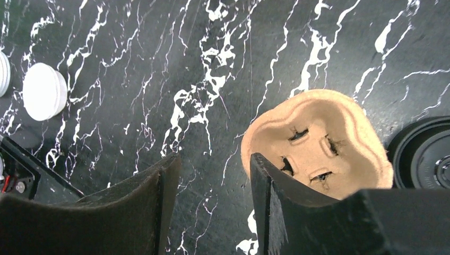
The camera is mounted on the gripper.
Q: left or right of the gripper, the brown pulp cup carrier at (313, 135)? Reply in plain English.
A: Right, judging by the image.
Q: Is the fingertip distance to the black lid at (419, 146) shorter than 0.11 m? (Y/N)
A: N
Q: Determine if the end effector, advanced 0.1 m along its pointing direction, would still be short of the brown pulp cup carrier at (313, 135). (Y/N)
A: N
